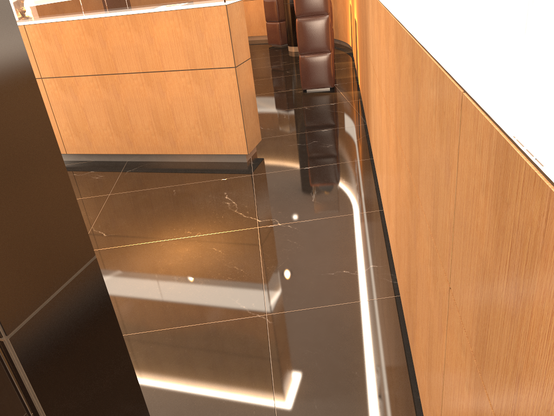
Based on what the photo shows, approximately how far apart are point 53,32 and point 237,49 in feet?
6.07

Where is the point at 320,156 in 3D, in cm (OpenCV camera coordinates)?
(42, -50, 467)

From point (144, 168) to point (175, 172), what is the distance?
0.41 metres

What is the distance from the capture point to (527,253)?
2.29 feet

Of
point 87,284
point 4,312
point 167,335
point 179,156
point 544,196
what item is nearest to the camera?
point 544,196

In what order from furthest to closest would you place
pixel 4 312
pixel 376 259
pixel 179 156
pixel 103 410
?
pixel 179 156 > pixel 376 259 > pixel 103 410 > pixel 4 312

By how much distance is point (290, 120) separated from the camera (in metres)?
5.81

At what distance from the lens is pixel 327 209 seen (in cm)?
369

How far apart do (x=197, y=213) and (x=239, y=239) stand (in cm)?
61

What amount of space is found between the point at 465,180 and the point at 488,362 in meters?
0.37

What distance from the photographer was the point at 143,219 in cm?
390

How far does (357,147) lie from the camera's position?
4787 mm

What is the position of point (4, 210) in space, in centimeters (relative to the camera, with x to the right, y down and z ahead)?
(-71, 1, 125)

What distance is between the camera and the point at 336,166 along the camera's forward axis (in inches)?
174

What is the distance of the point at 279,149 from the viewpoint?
4.96m

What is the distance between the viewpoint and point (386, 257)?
3.04 meters

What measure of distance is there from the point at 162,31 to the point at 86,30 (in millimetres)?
801

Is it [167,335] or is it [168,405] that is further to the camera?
[167,335]

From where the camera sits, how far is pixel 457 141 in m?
1.09

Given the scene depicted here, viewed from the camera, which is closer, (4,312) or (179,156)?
(4,312)

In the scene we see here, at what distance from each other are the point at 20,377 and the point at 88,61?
3.99 meters

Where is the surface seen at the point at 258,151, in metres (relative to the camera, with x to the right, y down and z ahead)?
(-0.19, -0.59, 4.99)

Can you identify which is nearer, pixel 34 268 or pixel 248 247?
pixel 34 268
